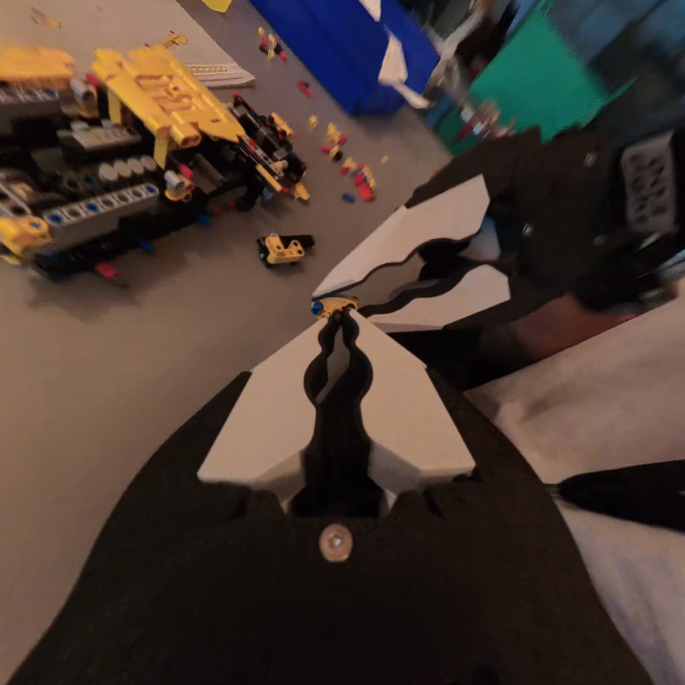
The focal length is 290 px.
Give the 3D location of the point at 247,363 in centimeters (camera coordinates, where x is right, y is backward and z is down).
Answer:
(-6.3, -19.2, 1.4)

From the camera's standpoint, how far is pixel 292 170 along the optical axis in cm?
27.9

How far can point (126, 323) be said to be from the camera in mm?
164

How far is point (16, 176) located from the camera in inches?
5.63

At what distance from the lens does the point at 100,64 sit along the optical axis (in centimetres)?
14.5

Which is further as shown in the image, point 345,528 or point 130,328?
point 130,328

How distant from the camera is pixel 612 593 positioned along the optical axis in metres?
0.141

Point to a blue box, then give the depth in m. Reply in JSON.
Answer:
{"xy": [344, 55], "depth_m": 0.392}

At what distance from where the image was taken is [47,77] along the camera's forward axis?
147mm

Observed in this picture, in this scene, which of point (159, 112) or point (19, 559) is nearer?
point (19, 559)

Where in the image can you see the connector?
(333, 306)

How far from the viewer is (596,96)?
932 millimetres

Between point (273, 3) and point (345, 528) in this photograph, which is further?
point (273, 3)

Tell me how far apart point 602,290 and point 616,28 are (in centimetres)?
690.0

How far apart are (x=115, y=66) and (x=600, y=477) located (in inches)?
14.44

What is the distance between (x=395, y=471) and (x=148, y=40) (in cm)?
41.5

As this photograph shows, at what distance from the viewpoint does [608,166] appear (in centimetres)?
14.1

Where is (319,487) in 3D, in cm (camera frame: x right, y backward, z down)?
(-1.3, -16.2, 8.2)

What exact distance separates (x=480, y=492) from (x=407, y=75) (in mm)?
695
